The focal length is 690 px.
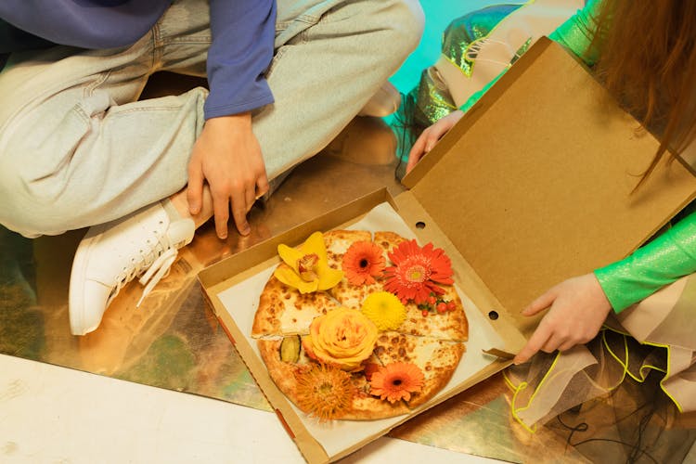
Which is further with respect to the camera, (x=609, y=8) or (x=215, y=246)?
(x=215, y=246)

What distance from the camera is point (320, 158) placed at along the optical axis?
1236 millimetres

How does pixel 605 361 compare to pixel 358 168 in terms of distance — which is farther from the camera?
pixel 358 168

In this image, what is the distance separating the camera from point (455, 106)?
1244 millimetres

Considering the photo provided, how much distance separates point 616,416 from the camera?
1.01m

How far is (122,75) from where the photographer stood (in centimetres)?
103

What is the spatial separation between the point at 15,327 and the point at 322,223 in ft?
1.59

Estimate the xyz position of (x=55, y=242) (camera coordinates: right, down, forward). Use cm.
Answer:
(-47, 2, 110)

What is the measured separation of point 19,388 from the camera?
3.21 feet

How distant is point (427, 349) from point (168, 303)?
1.33 ft

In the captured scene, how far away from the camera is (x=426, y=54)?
56.7 inches

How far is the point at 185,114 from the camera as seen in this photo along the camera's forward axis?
3.37 ft

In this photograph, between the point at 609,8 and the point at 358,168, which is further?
the point at 358,168

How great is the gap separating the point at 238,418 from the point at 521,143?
0.56m

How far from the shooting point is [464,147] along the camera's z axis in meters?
1.03

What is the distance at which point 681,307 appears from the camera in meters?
0.88

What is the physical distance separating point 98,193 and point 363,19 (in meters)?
0.47

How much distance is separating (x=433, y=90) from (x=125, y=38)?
0.56 meters

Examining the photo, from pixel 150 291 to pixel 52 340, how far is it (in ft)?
0.51

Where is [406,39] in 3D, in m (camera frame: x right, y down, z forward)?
(0.09, -0.31, 1.09)

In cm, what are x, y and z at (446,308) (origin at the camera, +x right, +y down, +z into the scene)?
(14, 11, 99)
